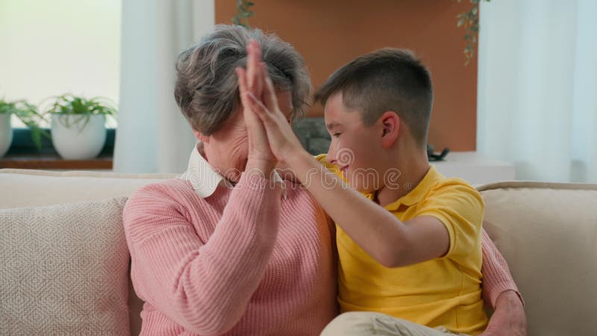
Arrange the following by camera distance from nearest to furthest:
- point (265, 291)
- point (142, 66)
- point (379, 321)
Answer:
point (379, 321) < point (265, 291) < point (142, 66)

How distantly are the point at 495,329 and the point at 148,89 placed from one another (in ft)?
7.86

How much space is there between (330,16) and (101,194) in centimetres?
215

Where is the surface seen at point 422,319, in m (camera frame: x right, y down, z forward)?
(0.27, 0.33, 1.34)

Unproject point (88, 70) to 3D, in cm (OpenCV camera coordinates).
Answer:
(-122, -57, 357)

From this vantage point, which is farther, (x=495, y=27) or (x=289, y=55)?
(x=495, y=27)

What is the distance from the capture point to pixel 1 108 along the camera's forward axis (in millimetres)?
3307

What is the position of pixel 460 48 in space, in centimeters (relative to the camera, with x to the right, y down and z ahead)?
(93, -68, 353)

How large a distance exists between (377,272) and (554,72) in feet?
8.21

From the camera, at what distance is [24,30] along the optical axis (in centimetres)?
352

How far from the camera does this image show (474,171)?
3.09m

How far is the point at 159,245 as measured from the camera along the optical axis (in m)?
1.21

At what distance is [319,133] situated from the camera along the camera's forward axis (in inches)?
130

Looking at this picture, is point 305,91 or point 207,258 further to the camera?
point 305,91

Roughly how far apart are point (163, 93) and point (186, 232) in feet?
6.33

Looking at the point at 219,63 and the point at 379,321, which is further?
the point at 219,63

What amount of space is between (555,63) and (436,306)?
2.52 metres

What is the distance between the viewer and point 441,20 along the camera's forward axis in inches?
139

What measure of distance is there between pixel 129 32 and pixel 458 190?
2327mm

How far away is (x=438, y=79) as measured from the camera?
3564 mm

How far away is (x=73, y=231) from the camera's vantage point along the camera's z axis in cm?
147

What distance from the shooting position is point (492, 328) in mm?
1330

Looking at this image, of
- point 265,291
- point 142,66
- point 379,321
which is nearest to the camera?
point 379,321
